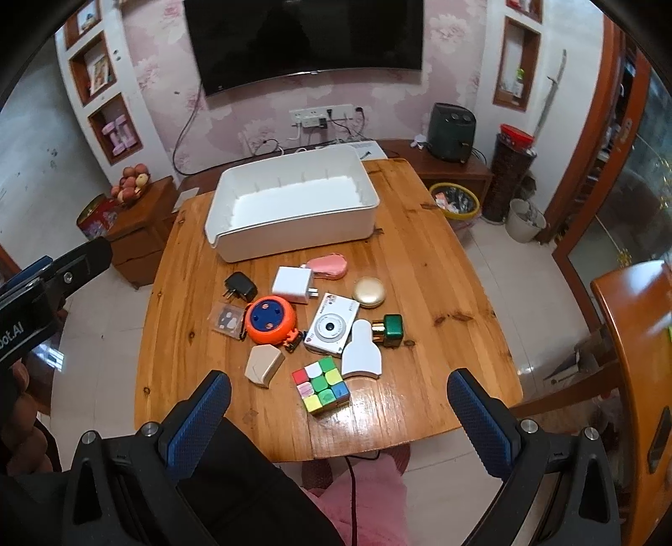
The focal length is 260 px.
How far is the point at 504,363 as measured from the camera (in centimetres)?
33.6

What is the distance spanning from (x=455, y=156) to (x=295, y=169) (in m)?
0.979

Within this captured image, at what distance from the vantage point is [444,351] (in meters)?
0.356

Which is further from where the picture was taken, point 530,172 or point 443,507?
point 530,172

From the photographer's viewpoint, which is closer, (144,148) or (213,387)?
(213,387)

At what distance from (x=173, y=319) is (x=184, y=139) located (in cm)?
124.3

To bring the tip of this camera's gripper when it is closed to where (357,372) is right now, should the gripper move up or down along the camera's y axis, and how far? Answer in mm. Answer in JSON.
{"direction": "down", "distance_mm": 63}

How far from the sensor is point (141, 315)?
1.185m

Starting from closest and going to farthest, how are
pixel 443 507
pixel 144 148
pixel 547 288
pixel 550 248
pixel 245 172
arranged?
pixel 245 172
pixel 443 507
pixel 144 148
pixel 547 288
pixel 550 248

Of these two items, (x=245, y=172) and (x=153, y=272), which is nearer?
(x=245, y=172)

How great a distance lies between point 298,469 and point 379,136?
166.4 cm

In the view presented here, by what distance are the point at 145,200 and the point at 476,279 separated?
144.1 centimetres

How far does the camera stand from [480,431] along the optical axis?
0.075 metres

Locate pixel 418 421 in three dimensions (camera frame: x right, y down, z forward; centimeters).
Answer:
(10.5, 16.6, 30.6)

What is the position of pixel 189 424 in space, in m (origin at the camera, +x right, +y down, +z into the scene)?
(-0.052, 0.044, 0.071)

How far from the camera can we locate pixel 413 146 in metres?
1.221

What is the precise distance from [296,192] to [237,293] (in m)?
0.296

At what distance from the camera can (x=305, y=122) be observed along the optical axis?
1.119m

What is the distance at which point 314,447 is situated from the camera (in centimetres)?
29.8

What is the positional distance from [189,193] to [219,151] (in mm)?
300

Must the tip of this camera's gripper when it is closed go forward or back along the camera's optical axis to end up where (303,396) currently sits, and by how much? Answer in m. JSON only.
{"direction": "forward", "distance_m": 0.156}

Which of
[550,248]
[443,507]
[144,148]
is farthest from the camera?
[550,248]

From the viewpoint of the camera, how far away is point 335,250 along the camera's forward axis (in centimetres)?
46.7

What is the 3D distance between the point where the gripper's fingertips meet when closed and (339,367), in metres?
0.233

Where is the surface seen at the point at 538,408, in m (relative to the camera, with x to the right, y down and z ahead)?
(0.680, 0.379, 0.631)

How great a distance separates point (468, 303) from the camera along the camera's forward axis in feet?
1.298

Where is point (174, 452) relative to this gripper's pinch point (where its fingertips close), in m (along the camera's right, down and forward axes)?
(-0.053, 0.012, -0.071)
